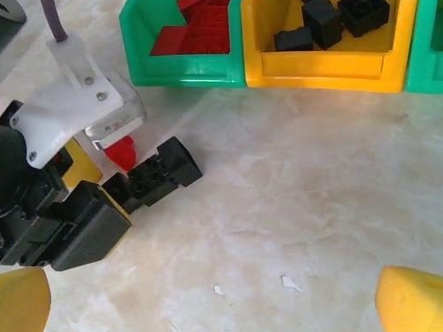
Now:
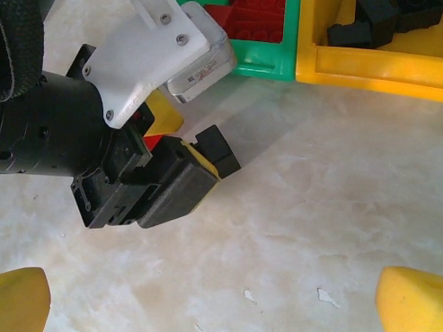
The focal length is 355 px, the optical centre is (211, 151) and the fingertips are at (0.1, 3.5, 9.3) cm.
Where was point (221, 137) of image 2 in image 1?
[181, 147]
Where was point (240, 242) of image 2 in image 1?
[208, 241]
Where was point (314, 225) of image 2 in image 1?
[274, 218]
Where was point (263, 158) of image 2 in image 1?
[225, 161]
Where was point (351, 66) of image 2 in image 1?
[293, 68]
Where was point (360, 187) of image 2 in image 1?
[314, 177]
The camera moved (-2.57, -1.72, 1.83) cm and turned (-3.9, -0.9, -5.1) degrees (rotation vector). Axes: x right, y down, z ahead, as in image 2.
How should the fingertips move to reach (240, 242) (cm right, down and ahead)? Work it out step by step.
In image 1: (208, 241)
Lens distortion: small
Without the rotation = (208, 241) rotated by (3.9, 0.9, 5.1) degrees = (207, 215)
Shift in x = 207 − 240 = -33 px
Pixels from centre = 207 − 211 = -4 px
Depth = (focal length × move right − pixels from centre × move ahead) / shift = (355 × (-2.57) − (-4) × 1.83) / (-33) = (-912.35 − (-7.32)) / (-33) = -905.03 / (-33) = 27.4 cm
Right of the camera = (x − centre x) × depth / focal length = (240 − 211) × 27.4 / 355 = 2.2 cm
Down from the camera = (y − centre y) × depth / focal length = (242 − 151) × 27.4 / 355 = 7.0 cm
Offset = (right, down, depth) − fingertips = (2.2, 7.0, 27.4) − (0.1, 3.5, 9.3) = (2.1, 3.5, 18.1) cm
Between the fingers? no
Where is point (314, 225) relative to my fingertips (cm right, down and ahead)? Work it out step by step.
In image 1: (274, 218)
Lens distortion: small
Without the rotation = (274, 218) rotated by (3.9, 0.9, 5.1) degrees = (274, 199)
Shift in x = 274 − 314 = -40 px
Pixels from centre = 274 − 211 = 63 px
Depth = (focal length × move right − pixels from centre × move ahead) / shift = (355 × (-2.57) − 63 × 1.83) / (-40) = (-912.35 − 115.29) / (-40) = -1027.64 / (-40) = 25.7 cm
Right of the camera = (x − centre x) × depth / focal length = (314 − 211) × 25.7 / 355 = 7.5 cm
Down from the camera = (y − centre y) × depth / focal length = (225 − 151) × 25.7 / 355 = 5.4 cm
Offset = (right, down, depth) − fingertips = (7.5, 5.4, 25.7) − (0.1, 3.5, 9.3) = (7.4, 1.9, 16.4) cm
Between the fingers? no
